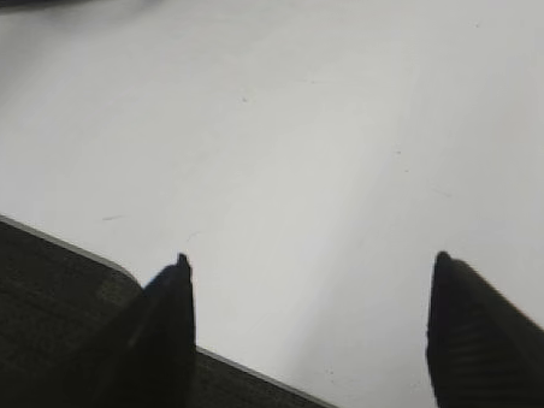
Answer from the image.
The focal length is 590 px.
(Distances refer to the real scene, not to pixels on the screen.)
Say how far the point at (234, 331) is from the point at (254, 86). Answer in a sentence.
The distance from the point at (234, 331) to the point at (254, 86) is 18.1 cm.
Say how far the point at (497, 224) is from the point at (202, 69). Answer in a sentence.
Measured in 3D, the distance from the point at (497, 224) to the point at (202, 69) is 23.8 cm.
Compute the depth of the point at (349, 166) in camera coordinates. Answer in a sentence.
In camera coordinates, the point at (349, 166) has a depth of 40.3 cm.
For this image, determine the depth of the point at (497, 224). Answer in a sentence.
In camera coordinates, the point at (497, 224) has a depth of 38.2 cm.
